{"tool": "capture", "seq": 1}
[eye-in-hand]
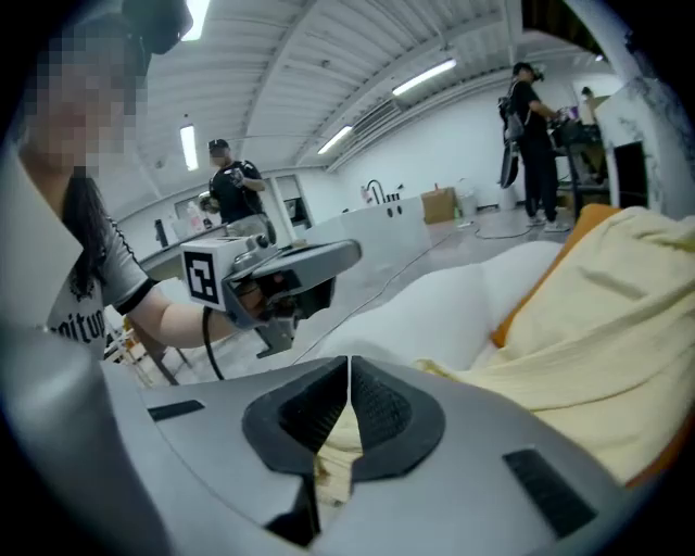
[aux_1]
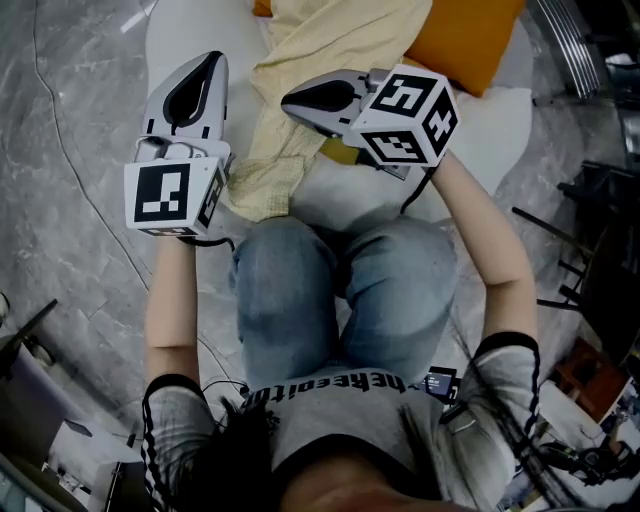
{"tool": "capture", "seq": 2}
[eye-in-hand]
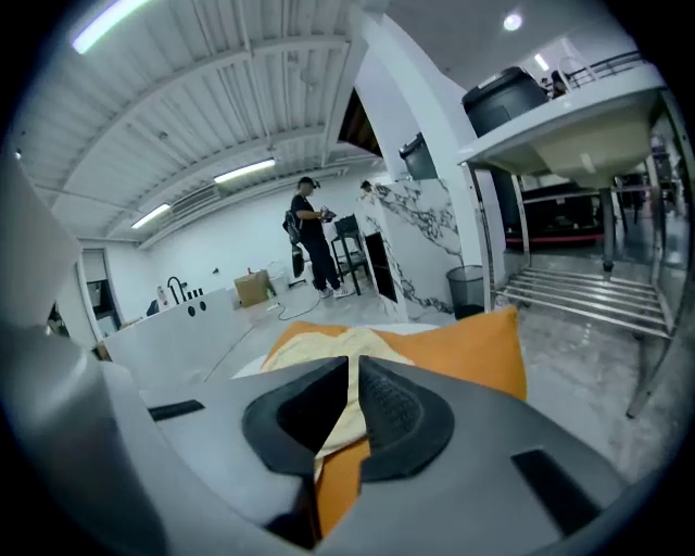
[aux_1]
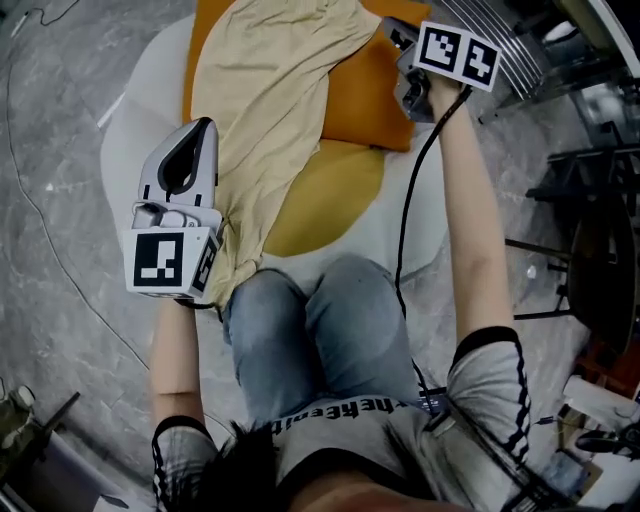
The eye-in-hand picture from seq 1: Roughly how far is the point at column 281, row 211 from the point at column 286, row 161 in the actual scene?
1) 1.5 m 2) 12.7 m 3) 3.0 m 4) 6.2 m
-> 1
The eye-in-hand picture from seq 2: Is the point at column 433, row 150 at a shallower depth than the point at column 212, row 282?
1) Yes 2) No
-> 1
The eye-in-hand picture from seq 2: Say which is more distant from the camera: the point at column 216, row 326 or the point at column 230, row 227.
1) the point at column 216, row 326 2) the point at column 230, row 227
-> 2
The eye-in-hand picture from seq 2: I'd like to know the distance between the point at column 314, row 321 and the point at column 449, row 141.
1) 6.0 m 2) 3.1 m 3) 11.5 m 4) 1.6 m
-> 4
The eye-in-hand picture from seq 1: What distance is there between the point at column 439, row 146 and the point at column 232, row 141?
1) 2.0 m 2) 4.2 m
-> 2
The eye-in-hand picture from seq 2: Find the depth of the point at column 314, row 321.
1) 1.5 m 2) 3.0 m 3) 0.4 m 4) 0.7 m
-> 1
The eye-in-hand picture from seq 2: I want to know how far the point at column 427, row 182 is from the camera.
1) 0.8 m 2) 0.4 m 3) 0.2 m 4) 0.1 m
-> 1
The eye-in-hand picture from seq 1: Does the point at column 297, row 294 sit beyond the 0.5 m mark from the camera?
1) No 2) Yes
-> 1
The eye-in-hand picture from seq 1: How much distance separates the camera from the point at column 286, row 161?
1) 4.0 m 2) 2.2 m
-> 1
